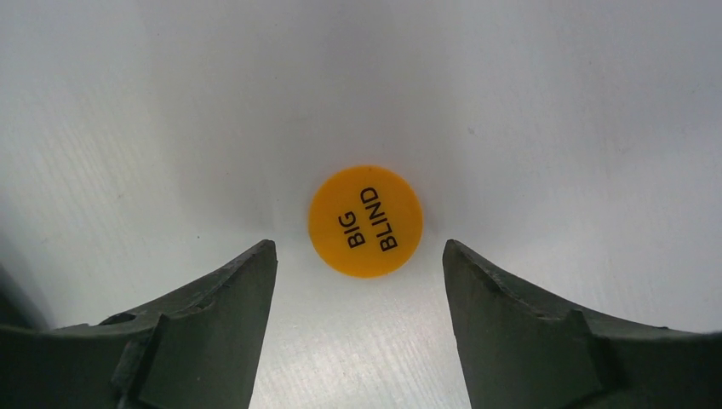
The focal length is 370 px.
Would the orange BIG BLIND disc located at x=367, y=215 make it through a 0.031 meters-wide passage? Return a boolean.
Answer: false
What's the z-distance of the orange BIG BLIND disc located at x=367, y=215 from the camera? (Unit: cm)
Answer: 15.5
